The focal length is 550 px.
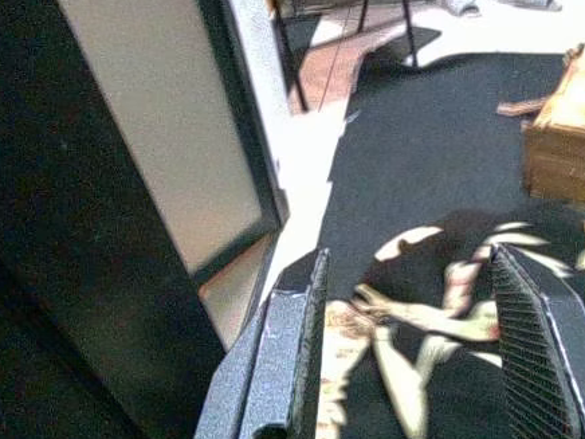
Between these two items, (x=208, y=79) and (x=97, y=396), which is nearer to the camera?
(x=97, y=396)

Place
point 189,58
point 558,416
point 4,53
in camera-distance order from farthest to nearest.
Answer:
point 189,58, point 4,53, point 558,416

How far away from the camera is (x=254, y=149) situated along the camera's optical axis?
1104mm

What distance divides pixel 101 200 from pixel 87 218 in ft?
0.04

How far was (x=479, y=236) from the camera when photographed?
30.5cm

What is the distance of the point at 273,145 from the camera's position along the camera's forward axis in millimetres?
1164

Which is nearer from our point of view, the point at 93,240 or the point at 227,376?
the point at 227,376

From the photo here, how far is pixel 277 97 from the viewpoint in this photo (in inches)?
47.32

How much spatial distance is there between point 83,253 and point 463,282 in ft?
0.62

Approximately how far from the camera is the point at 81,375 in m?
0.26

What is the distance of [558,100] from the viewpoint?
108.5 cm

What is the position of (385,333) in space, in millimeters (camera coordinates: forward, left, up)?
(275, -47, -57)

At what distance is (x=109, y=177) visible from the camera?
0.897 feet

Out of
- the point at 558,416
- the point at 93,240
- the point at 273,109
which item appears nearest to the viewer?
the point at 558,416

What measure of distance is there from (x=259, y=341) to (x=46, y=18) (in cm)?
20.6

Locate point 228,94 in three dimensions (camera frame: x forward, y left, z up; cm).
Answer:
(102.0, 11.6, 23.1)

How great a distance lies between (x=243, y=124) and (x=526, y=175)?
61.1 cm

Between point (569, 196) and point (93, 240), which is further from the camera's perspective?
point (569, 196)

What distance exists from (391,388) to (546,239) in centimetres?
11.1

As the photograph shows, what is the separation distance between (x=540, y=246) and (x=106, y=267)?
216 millimetres

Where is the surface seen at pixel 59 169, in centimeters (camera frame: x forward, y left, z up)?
(24.2, 9.8, 2.1)

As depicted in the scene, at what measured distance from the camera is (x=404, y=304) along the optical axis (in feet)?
1.06

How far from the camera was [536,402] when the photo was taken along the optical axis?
81mm
